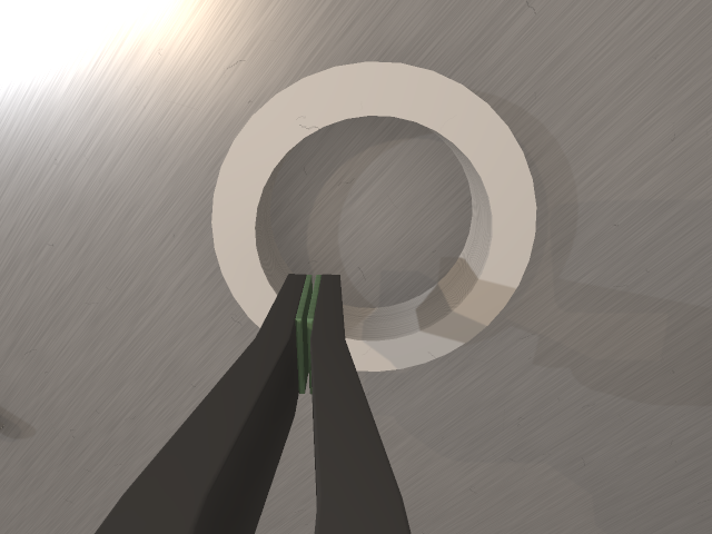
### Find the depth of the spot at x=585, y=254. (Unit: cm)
Approximately 15.4 cm.

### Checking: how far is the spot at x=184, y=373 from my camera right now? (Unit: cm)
Approximately 17.7 cm.

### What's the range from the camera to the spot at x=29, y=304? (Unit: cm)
Approximately 16.3 cm.

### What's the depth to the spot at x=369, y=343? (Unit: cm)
Approximately 14.2 cm.

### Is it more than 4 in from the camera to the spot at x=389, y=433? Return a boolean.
True

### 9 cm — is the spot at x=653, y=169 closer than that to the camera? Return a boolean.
False

